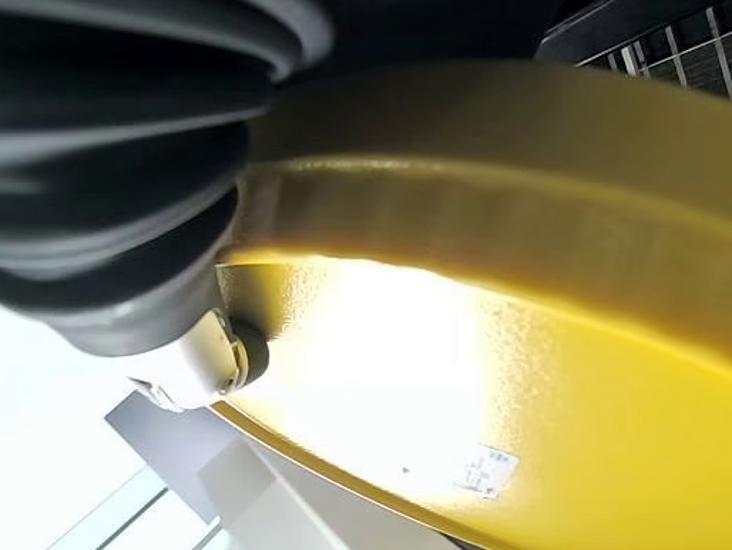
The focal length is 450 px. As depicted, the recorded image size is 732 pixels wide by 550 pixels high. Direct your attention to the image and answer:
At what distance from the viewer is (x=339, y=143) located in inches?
2.62

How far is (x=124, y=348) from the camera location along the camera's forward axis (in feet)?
0.228

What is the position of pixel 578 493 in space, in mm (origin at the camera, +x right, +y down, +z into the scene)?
(66, 68, 140)

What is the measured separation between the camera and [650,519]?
0.453 ft

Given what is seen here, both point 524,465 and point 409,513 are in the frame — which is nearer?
point 524,465

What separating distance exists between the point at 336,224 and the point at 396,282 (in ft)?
0.095

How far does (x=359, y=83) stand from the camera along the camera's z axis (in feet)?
0.239

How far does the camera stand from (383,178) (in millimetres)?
62

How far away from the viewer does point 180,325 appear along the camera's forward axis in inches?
2.86

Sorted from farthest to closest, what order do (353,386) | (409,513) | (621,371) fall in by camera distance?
(409,513) > (353,386) > (621,371)

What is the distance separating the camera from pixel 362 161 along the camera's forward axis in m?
0.063

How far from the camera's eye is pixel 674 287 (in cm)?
5.1

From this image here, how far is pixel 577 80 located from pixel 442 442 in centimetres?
11.6

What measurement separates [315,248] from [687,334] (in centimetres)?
4.6

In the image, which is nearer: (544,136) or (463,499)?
(544,136)

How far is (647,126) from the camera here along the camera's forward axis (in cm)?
5.6

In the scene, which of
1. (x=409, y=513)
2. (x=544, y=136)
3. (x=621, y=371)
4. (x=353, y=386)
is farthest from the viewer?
(x=409, y=513)

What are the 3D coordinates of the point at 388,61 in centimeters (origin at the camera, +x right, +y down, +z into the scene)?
(0.4, -3.5, 7.5)

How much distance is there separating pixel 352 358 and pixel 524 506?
95mm

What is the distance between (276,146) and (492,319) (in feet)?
0.176

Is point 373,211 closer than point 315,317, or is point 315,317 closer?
point 373,211

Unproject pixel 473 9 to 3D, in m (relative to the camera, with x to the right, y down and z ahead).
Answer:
(0.017, -0.041, 0.070)

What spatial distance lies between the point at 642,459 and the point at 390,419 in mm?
69
